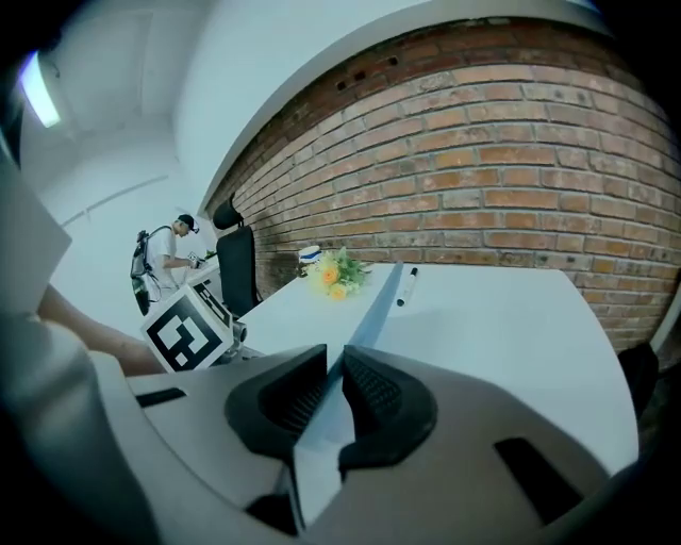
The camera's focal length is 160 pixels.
Now find how far pixel column 209, row 233 is from pixel column 338, row 294.
A) 2550 mm
B) 1406 mm
Answer: A
how much farther is pixel column 338, row 294 compared to pixel column 239, row 373
A) 611 mm
B) 166 mm
C) 318 mm
D) 86 mm
Answer: C
Work out how far pixel column 383, row 190 is from the camera's viewpoint.
A) 503 mm
B) 1095 mm
C) 232 mm
D) 2380 mm
Answer: A
What is the depth value of pixel column 427, row 303?
A) 295 mm
B) 197 mm
C) 442 mm
Answer: A
